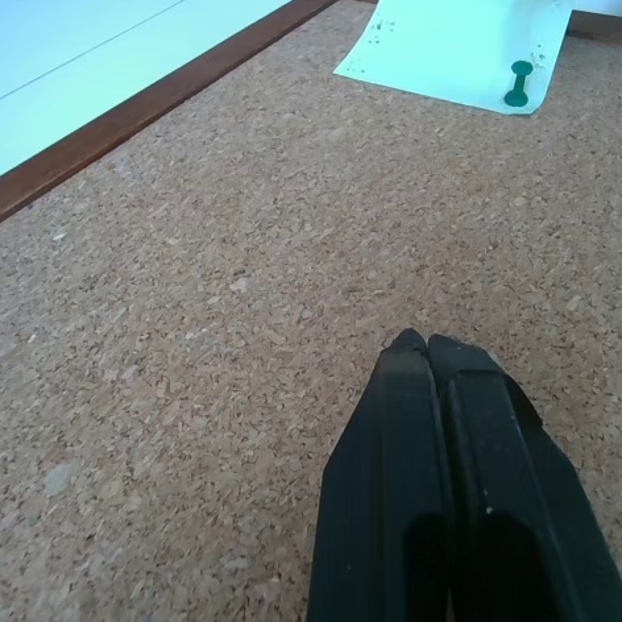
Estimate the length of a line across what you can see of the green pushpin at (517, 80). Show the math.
Real span: about 1.4 cm
Edges: (514, 105), (521, 61)
Apparent span = sqrt((521 - 514)^2 + (105 - 61)^2) = 45 px
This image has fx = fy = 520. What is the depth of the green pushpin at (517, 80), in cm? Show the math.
Depth = focal length * real span / apparent span = 520 * 1.4 / 45 = 16.2 cm
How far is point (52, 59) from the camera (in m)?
0.237
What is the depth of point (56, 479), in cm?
9.5
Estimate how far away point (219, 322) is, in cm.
11.7
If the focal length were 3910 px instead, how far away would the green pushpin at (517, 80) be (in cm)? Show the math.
Depth = focal length * real span / apparent span = 3910 * 1.4 / 45 = 121.6 cm
